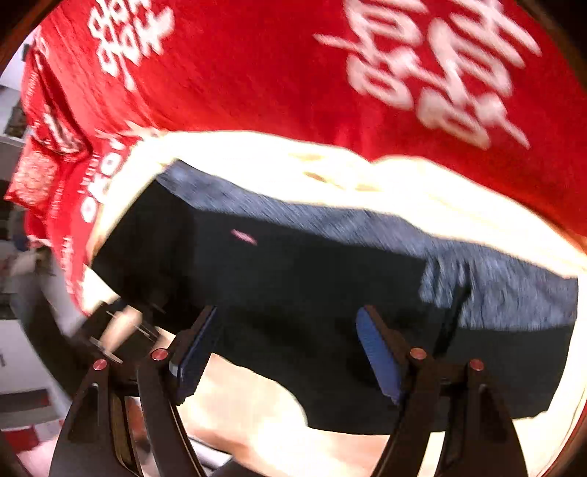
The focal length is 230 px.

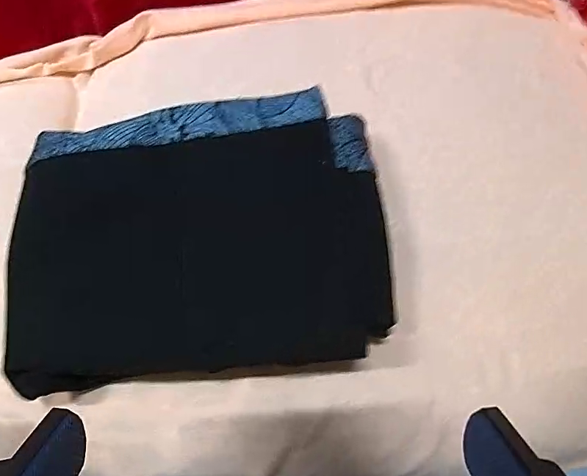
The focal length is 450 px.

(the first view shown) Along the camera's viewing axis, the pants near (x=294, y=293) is 227 millimetres out.
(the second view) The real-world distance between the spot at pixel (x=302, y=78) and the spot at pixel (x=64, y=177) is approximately 258 millimetres.
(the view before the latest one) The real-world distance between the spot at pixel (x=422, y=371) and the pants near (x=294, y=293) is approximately 171 millimetres.
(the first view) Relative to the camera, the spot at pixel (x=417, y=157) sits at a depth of 198 millimetres.
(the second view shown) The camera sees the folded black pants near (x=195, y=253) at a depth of 325 millimetres.
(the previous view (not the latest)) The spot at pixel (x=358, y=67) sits 136 millimetres from the camera.
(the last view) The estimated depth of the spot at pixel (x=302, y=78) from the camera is 457 millimetres.
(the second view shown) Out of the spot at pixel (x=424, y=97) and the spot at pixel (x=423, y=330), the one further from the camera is the spot at pixel (x=424, y=97).
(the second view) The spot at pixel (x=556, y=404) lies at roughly 345 millimetres from the camera.
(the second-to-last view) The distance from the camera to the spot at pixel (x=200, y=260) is 267 millimetres.
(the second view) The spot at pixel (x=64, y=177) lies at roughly 340 millimetres from the camera.
